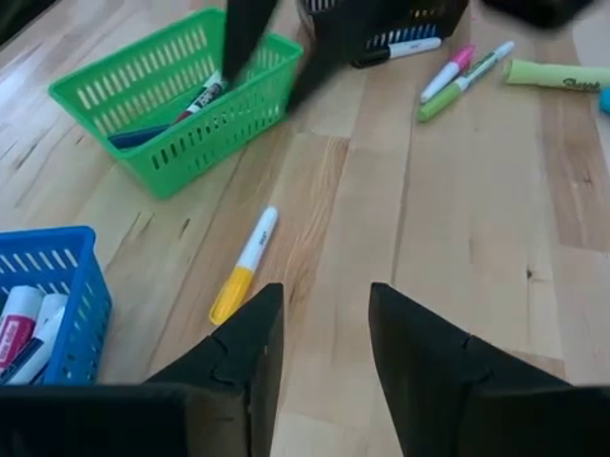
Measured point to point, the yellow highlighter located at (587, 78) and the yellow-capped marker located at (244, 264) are 303 mm apart.
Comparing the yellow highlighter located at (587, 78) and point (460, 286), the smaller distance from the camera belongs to point (460, 286).
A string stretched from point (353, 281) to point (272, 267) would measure 50 mm.
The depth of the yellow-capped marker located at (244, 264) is 241 mm.
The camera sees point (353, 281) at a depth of 243 mm.
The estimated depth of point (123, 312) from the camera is 237 mm.
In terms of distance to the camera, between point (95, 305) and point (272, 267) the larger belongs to point (272, 267).
